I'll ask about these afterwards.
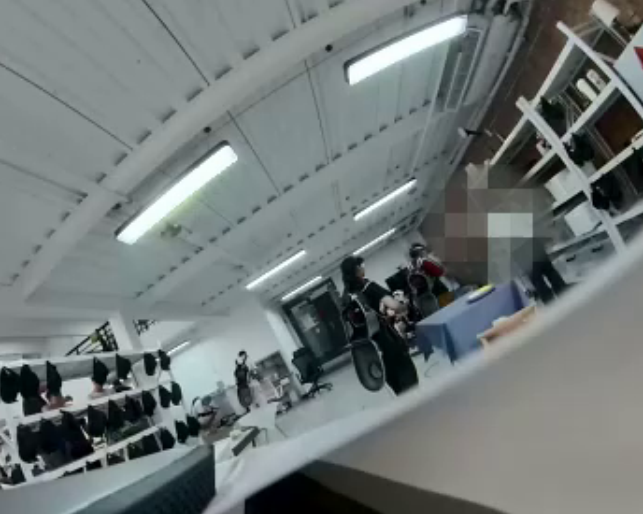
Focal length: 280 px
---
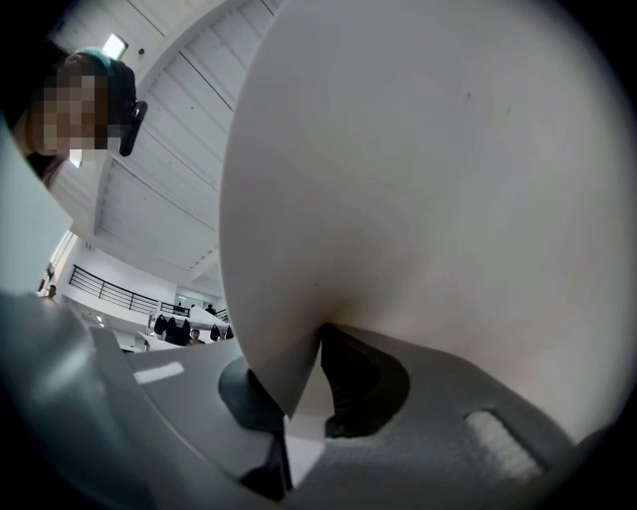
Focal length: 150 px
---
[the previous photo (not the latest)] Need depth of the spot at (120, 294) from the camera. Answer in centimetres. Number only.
330
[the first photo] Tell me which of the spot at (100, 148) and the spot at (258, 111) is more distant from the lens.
spot at (258, 111)
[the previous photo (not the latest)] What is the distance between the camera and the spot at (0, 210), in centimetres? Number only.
124
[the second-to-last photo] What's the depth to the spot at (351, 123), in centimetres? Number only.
329
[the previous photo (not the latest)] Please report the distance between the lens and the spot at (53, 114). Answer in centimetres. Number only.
116
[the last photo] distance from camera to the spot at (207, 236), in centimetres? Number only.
197
